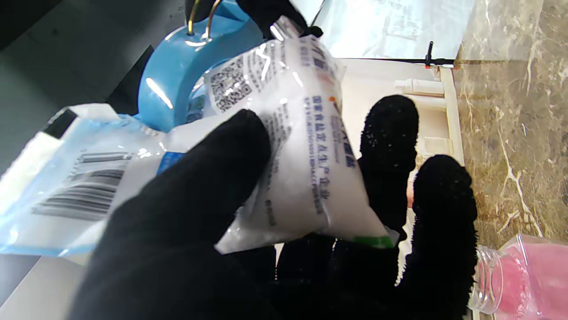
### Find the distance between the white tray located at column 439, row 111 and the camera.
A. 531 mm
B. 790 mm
B.

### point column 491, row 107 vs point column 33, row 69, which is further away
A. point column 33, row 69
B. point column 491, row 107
A.

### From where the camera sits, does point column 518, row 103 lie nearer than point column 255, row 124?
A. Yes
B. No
B.

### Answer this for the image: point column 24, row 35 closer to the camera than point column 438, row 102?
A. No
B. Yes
A.

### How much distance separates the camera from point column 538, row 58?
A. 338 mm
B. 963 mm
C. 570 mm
A.

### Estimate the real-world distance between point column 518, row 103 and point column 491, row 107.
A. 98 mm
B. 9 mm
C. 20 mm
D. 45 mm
A.

